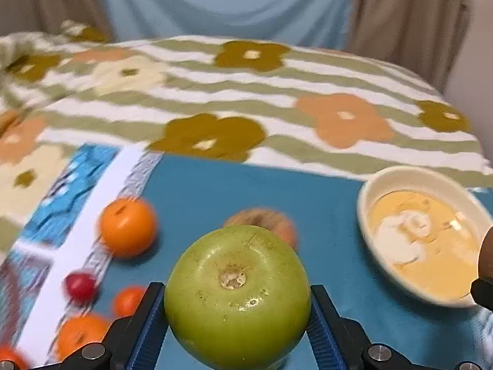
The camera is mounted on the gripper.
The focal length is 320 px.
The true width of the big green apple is 5.1 cm.
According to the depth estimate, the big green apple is 9.7 cm from the camera.
